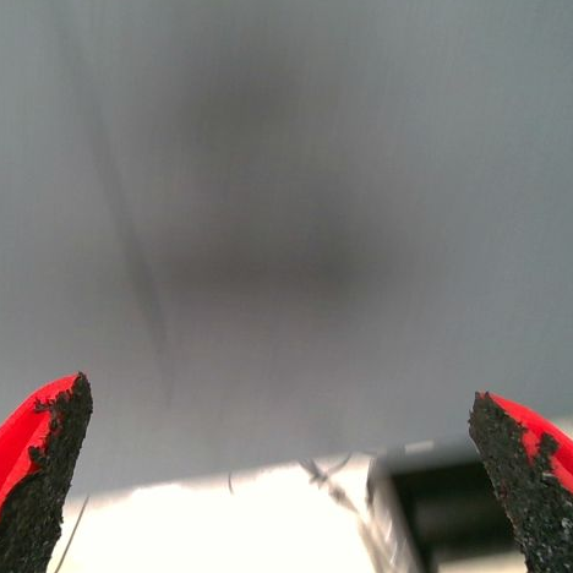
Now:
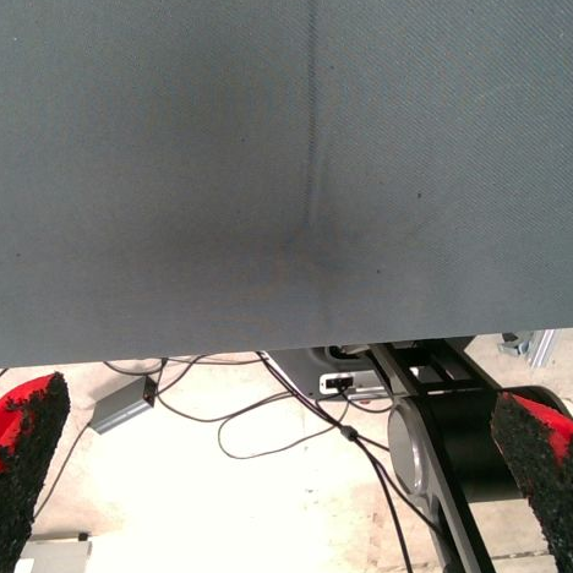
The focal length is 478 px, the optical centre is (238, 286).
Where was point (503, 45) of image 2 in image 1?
[314, 249]
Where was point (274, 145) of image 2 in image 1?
[124, 345]
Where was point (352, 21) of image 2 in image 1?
[166, 248]
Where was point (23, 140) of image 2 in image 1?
out of view
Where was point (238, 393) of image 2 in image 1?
hidden
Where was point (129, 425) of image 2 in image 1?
hidden
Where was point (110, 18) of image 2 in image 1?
out of view
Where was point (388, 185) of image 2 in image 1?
[241, 364]
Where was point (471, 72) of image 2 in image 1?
[291, 272]
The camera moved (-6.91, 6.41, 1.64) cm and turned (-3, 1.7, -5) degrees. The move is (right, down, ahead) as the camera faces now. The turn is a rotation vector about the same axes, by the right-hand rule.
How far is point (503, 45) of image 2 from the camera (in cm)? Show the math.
Same point in image 1: (314, 249)
Lens distortion: small
Without the rotation = (314, 249) rotated by (3, -1.7, 5) degrees = (304, 230)
Parallax in x = 304 - 503 = -199 px
Pixels from centre = 304 - 238 = 66 px
Depth = (focal length * move right - pixels from centre * move ahead) / parallax = (478 * (-6.91) - 66 * 1.64) / (-199) = (-3302.98 - 108.24) / (-199) = -3411.22 / (-199) = 17.1 cm
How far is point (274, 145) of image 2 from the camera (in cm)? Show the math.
Same point in image 1: (124, 345)
Lens distortion: small
Without the rotation = (124, 345) rotated by (3, -1.7, 5) degrees = (106, 309)
Parallax in x = 106 - 274 = -168 px
Pixels from centre = 106 - 238 = -132 px
Depth = (focal length * move right - pixels from centre * move ahead) / parallax = (478 * (-6.91) - (-132) * 1.64) / (-168) = (-3302.98 - (-216.48)) / (-168) = -3086.5 / (-168) = 18.4 cm
